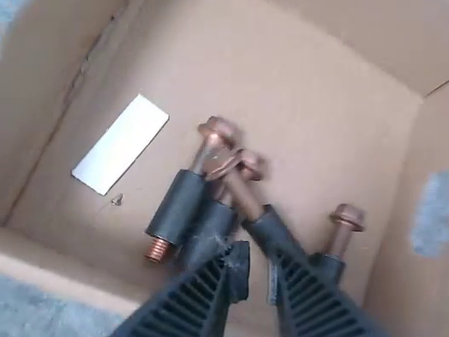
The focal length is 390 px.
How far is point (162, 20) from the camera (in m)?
0.20
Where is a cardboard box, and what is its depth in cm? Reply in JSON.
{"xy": [444, 100], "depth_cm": 24.0}
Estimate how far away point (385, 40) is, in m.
0.23
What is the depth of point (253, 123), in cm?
21.5
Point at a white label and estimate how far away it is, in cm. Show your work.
Pixel: (121, 144)
Edges: (86, 185), (155, 104)
Apparent span = √((155 − 86)² + (185 − 104)²) = 106 px
Real span ≈ 5.1 cm
Depth = focal length × real span ÷ apparent span = 390 × 5.1 ÷ 106 = 18.8 cm
